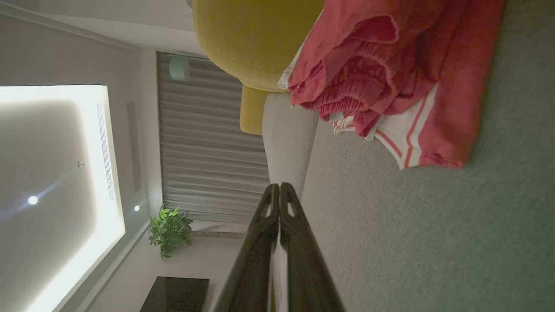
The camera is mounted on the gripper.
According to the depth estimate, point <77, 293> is two hundred fifty centimetres from the camera.
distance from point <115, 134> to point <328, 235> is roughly three hundred sixty-eight centimetres
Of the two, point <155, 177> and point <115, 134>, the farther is point <155, 177>.
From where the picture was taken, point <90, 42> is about two hundred thirty-three centimetres away.
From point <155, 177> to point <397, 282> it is four hundred fifty-five centimetres.
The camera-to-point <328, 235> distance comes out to twenty-nine centimetres.
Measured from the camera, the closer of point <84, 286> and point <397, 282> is point <397, 282>.
